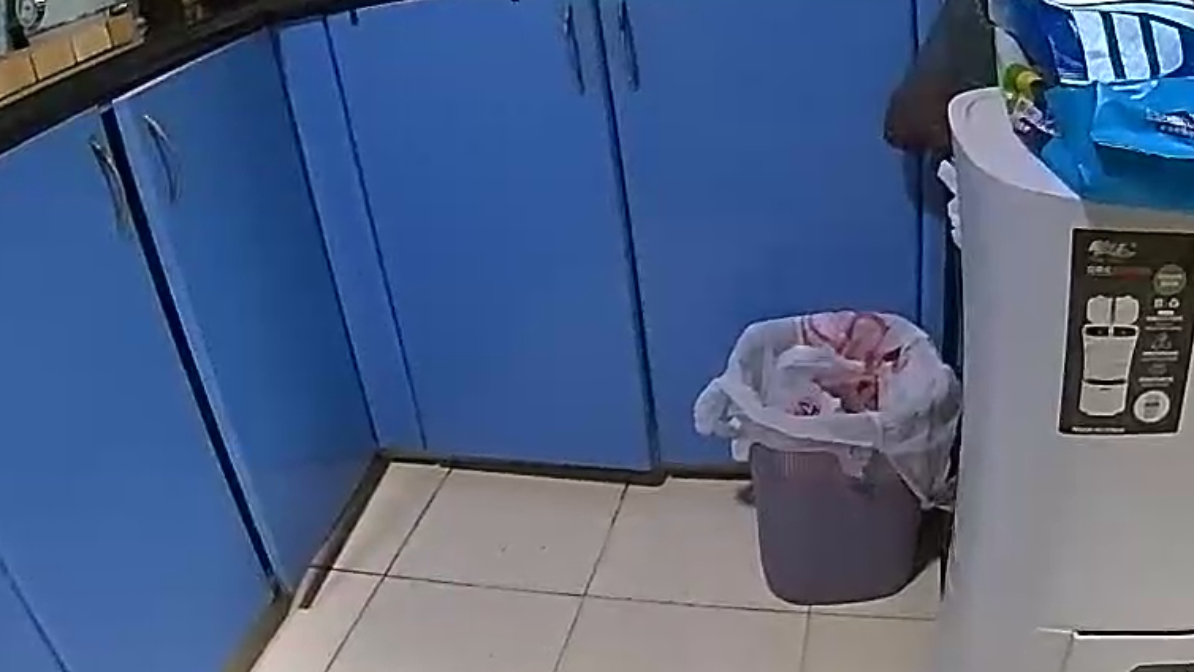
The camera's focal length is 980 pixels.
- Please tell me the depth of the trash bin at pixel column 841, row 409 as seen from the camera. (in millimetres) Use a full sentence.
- The distance between the lens and the trash bin at pixel column 841, row 409 is 1082 millimetres.
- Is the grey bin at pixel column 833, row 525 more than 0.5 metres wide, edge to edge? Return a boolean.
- false
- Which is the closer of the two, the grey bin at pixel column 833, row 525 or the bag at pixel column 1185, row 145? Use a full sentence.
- Looking at the grey bin at pixel column 833, row 525 and the bag at pixel column 1185, row 145, what sits nearer the lens is the bag.
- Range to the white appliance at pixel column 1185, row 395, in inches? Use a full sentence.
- The white appliance at pixel column 1185, row 395 lies at roughly 19.2 inches from the camera.
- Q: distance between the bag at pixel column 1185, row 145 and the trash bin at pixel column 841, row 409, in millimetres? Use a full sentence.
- Measured point to point, the bag at pixel column 1185, row 145 and the trash bin at pixel column 841, row 409 are 703 millimetres apart.
